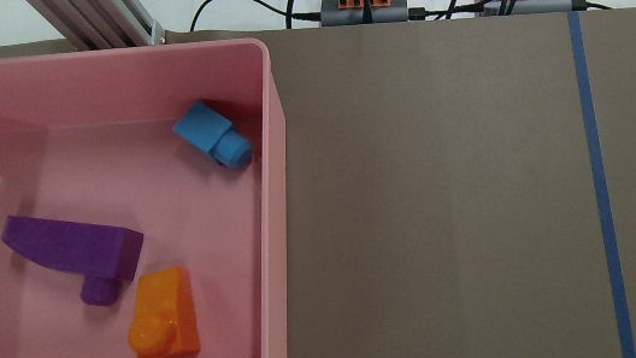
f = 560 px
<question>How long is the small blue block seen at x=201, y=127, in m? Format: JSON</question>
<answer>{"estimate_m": 0.064}</answer>
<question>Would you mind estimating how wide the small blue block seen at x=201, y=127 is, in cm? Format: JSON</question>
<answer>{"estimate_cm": 3.1}</answer>
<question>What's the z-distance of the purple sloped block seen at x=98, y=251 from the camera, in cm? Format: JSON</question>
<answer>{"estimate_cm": 41.0}</answer>
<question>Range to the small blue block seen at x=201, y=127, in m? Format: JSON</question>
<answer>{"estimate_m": 0.442}</answer>
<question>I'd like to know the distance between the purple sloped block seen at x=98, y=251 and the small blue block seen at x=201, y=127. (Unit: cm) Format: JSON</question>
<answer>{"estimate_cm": 11.9}</answer>
